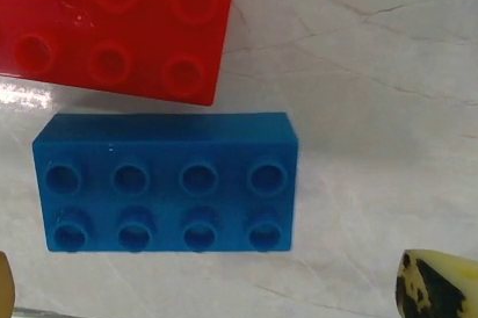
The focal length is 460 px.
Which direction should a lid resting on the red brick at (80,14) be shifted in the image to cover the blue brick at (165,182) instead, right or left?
right
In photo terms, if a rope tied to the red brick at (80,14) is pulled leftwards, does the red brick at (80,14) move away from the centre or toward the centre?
away from the centre
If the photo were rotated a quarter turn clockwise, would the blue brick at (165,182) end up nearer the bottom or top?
top
